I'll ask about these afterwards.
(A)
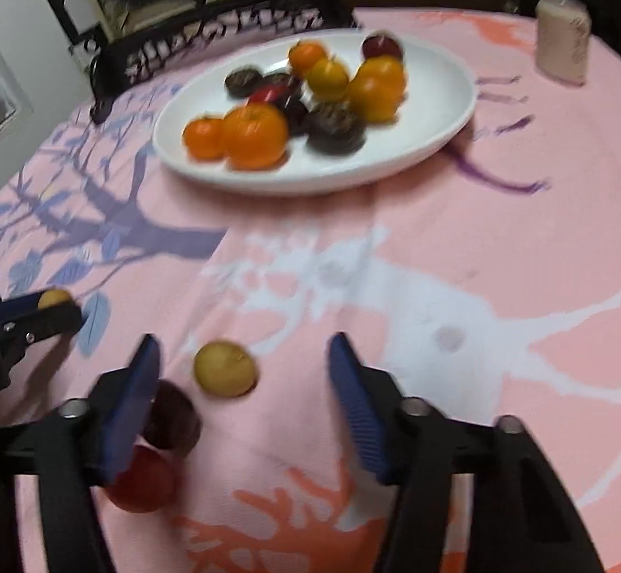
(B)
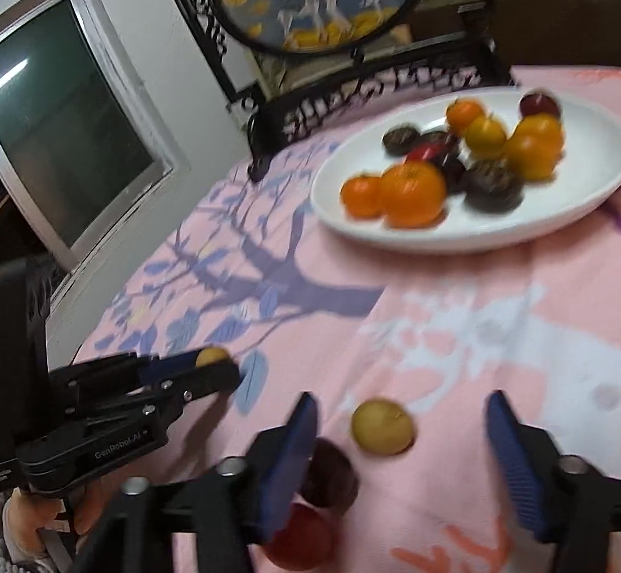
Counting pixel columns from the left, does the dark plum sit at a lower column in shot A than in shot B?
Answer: Yes
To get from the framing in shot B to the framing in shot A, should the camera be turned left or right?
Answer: Right
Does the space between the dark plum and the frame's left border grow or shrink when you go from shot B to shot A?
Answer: Shrink
